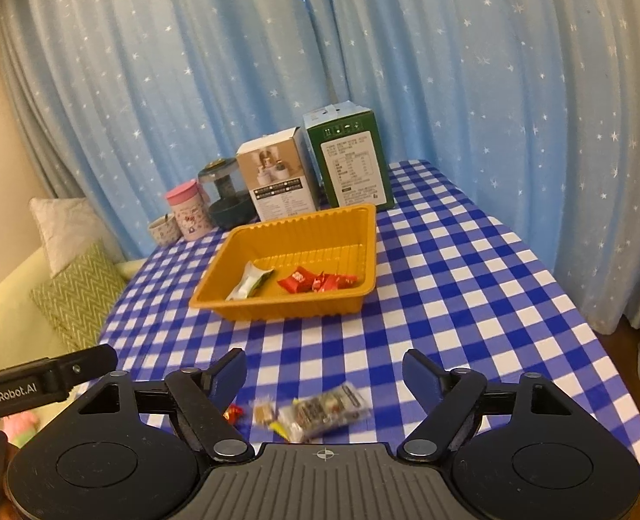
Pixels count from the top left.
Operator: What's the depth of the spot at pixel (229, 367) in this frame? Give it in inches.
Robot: Approximately 4.1 inches
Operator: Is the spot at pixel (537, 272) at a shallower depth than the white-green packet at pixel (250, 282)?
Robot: Yes
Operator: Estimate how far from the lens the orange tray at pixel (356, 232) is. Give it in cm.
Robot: Approximately 55.1 centimetres
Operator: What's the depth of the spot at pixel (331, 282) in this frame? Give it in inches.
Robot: Approximately 17.8 inches
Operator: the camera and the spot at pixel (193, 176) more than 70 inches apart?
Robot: No
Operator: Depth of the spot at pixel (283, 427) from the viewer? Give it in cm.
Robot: Approximately 30.0 centimetres
